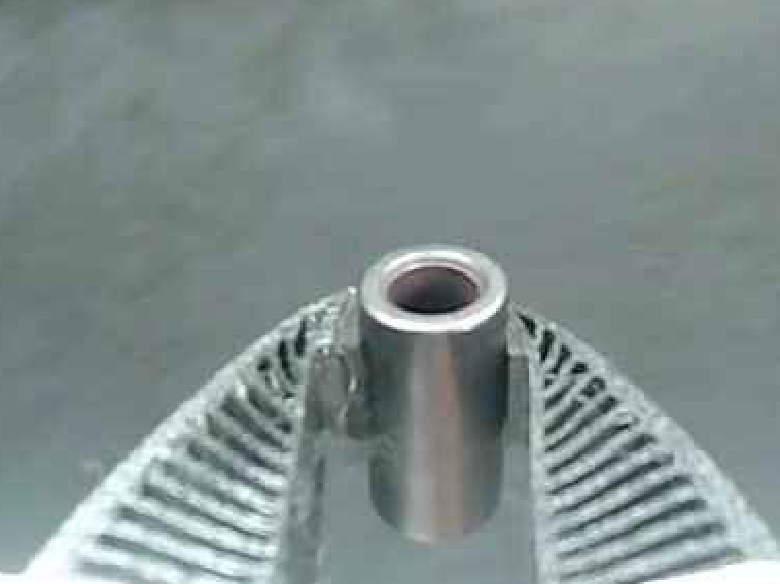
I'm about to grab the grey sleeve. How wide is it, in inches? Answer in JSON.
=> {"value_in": 0.8}
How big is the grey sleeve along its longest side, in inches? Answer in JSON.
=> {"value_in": 1.7}
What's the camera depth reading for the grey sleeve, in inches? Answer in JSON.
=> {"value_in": 4.8}
